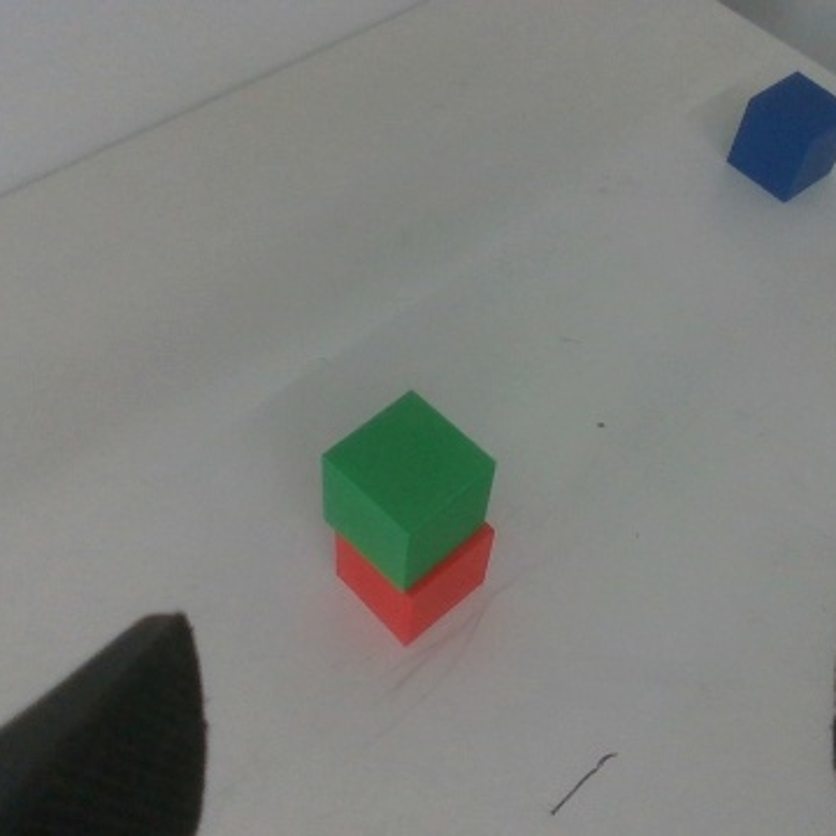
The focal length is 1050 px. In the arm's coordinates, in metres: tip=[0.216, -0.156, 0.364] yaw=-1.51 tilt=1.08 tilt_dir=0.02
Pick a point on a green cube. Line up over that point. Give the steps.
Green cube: pixel (407, 472)
Going straight down, the gripper lands: below the picture
Offset right in the picture ≈ -0.021 m
Offset up in the picture ≈ 0.194 m
Picture right, in the arm's axes = (cos(yaw), sin(yaw)) = (cos(-1.51), sin(-1.51)) = (0.061, -0.998)
Picture up, in the arm's axes = (-sin(yaw), cos(yaw)) = (0.998, 0.061)
Move = offset right × picture right + offset up × picture up = -0.021 × (0.061, -0.998) + 0.194 × (0.998, 0.061) = (0.192, 0.033) m
Goal = tip + move = (0.216, -0.156) + (0.192, 0.033) = (0.408, -0.123) m
Length of the move = √(0.192² + 0.033²) = 0.195 m
Lined up before the move (within 0.02 m)? 0.195 ≥ 0.02, so no
